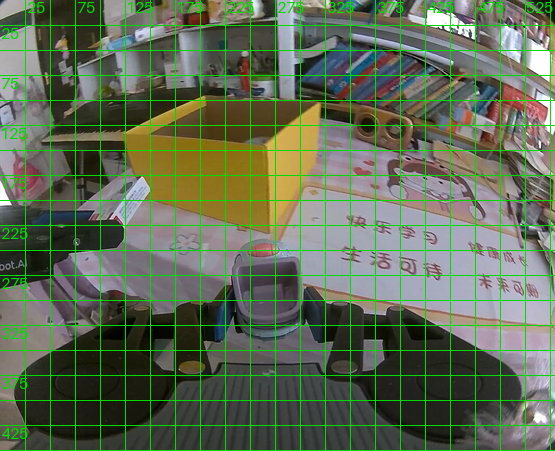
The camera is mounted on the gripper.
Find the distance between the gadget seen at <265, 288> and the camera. 125 millimeters.
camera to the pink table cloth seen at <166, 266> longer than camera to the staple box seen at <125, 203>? Yes.
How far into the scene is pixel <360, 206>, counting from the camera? 365 millimeters.
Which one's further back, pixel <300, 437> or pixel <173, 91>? Pixel <173, 91>.
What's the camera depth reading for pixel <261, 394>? 48 millimeters.
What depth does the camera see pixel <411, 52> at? 504 millimeters.
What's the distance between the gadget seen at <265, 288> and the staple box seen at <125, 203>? 120 millimeters.
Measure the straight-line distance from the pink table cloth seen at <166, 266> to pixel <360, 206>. 281 millimeters.
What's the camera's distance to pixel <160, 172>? 329 millimeters.
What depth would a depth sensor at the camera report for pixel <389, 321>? 76 millimeters.
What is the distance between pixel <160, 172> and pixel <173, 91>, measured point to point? 648 millimeters.
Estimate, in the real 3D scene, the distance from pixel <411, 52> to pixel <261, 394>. 802 millimeters.
